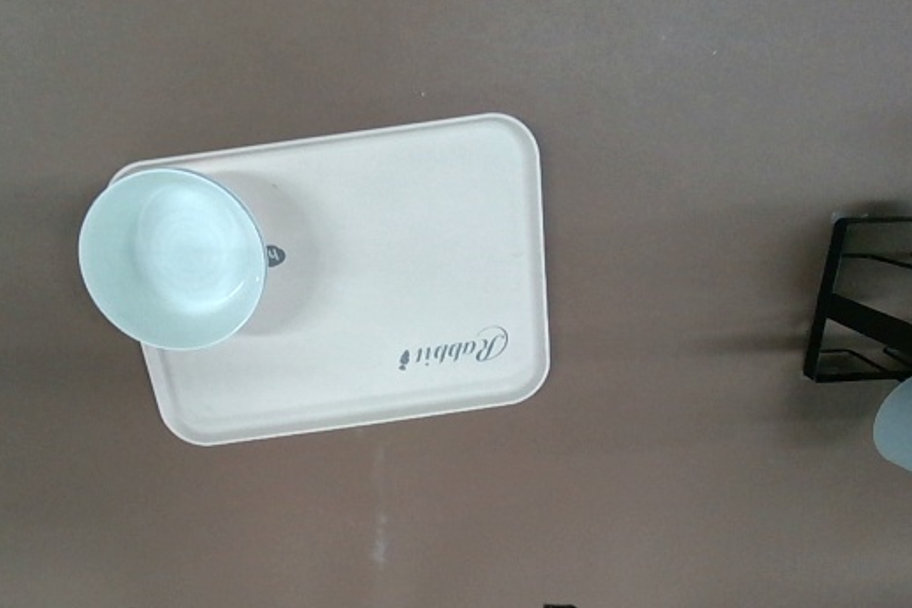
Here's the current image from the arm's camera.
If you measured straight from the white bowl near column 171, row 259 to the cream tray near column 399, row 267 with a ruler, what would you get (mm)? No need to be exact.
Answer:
164 mm
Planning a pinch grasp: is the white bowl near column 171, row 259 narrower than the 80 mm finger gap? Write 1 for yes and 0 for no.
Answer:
0
